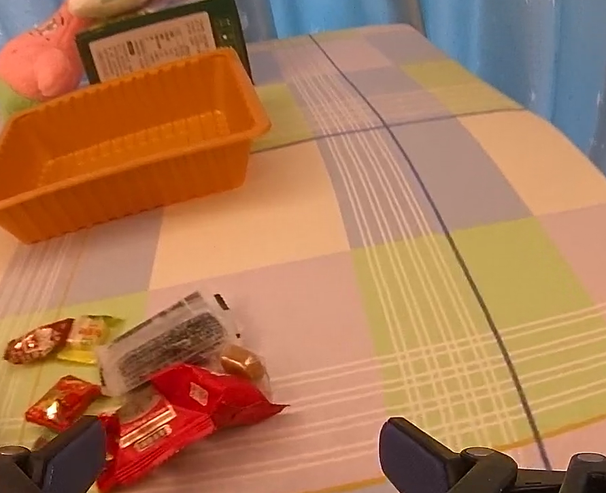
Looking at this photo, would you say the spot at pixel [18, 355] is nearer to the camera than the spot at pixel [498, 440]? No
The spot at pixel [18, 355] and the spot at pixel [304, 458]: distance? 20.2 cm
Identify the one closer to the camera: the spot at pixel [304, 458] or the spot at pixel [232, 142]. The spot at pixel [304, 458]
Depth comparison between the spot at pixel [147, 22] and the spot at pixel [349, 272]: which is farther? The spot at pixel [147, 22]
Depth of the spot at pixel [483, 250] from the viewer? 34.0 cm
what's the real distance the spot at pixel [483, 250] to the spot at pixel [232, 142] 20.0 cm
